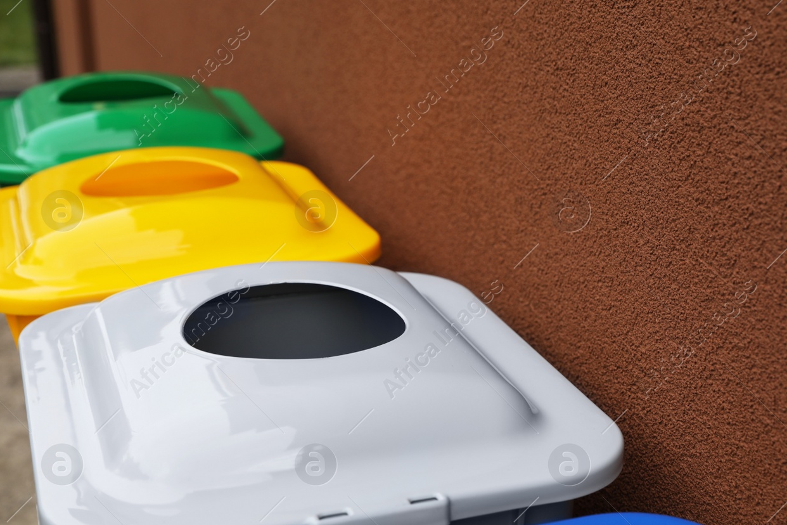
Prompt: the depth at the gray recycling bin lid located at [291, 416] (millimeters)?
Response: 813 mm.

Prompt: Who's farther from the camera here, the round opening in gray lid located at [292, 323] or the green recycling bin lid located at [113, 123]?
Response: The green recycling bin lid.

Prompt: Compute the real length of the round opening in gray lid located at [292, 323]. Give it in millimeters.
Response: 190 mm.

